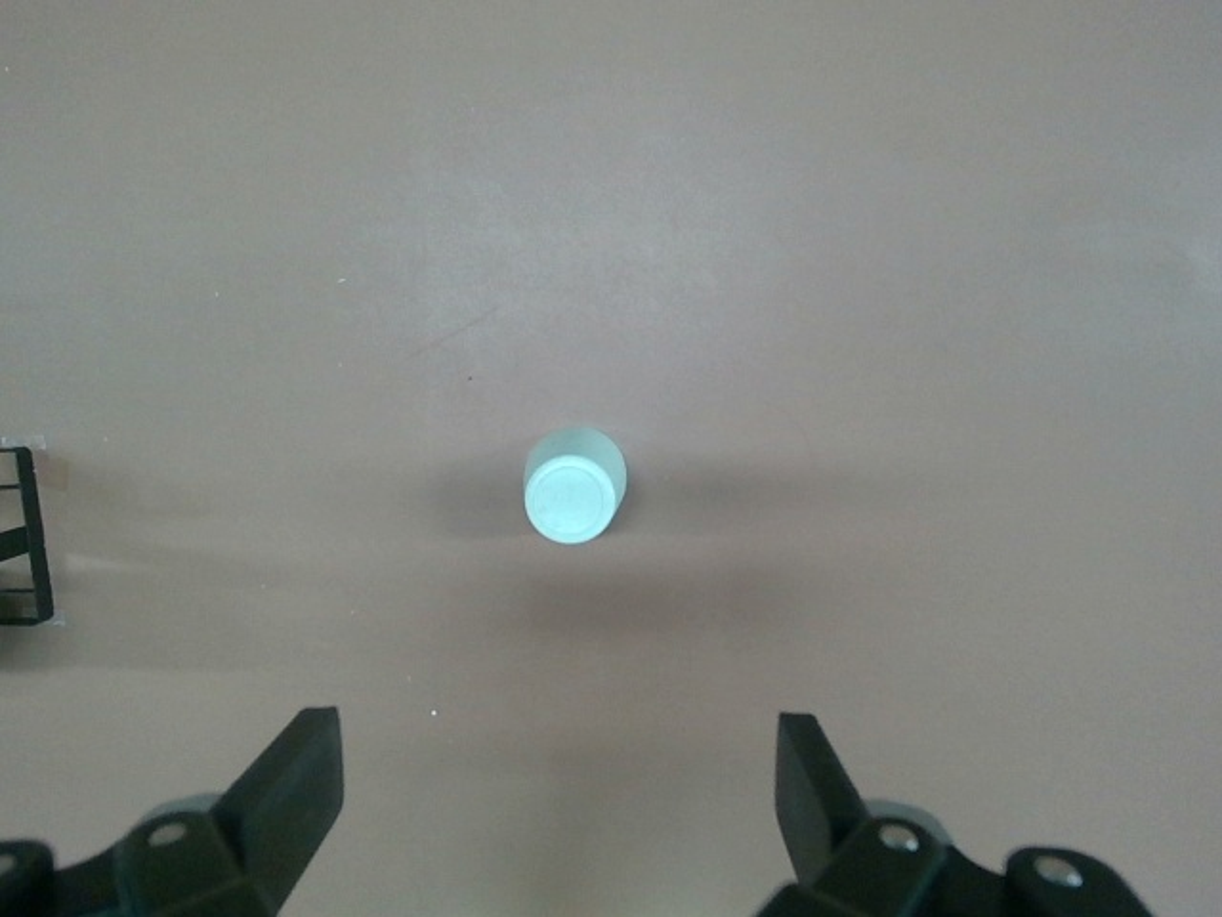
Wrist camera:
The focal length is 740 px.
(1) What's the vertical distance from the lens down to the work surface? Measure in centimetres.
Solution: It's 53.1 cm up.
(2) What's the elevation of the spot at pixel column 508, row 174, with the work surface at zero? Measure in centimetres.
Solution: It's 0.0 cm up.
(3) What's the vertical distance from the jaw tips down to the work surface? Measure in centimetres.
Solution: The drop is 37.8 cm.
